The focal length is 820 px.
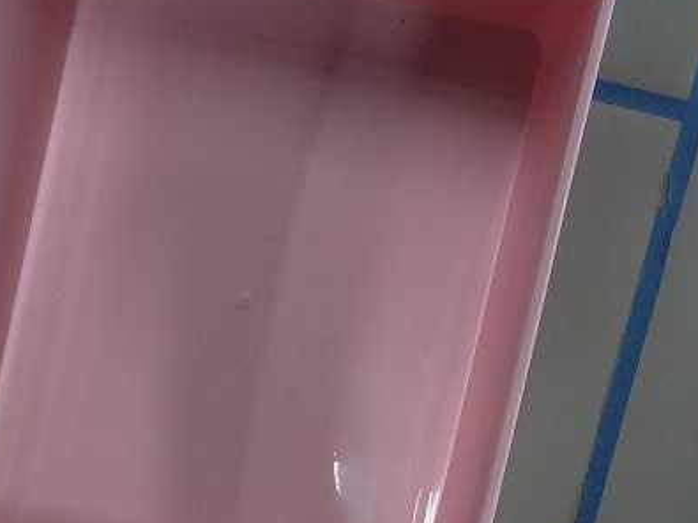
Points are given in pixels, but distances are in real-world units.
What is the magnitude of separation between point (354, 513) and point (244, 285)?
0.397 ft

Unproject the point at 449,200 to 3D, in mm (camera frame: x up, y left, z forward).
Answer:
(29, -48, 384)

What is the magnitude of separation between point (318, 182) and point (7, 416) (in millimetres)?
190

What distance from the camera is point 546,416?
1.262 feet

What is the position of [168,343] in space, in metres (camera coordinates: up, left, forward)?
(-0.040, 0.087, 0.397)

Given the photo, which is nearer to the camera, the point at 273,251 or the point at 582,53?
the point at 582,53

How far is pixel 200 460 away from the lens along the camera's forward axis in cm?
39.7

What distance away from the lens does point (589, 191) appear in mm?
380

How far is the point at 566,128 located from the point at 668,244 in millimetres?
116

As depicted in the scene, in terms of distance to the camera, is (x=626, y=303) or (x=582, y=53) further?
(x=626, y=303)

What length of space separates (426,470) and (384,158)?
150mm

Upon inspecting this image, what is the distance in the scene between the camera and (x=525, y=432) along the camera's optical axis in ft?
1.26

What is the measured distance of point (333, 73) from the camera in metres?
0.39

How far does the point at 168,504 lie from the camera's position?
399 millimetres

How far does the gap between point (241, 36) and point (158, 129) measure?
60mm

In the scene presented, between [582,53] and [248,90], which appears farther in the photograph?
[248,90]

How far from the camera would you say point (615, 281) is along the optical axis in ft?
1.25

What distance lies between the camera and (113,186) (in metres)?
0.40

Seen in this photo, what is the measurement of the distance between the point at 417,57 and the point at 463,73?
23 millimetres

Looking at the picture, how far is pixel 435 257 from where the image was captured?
0.39 metres

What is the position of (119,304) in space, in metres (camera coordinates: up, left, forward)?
(-0.021, 0.111, 0.399)
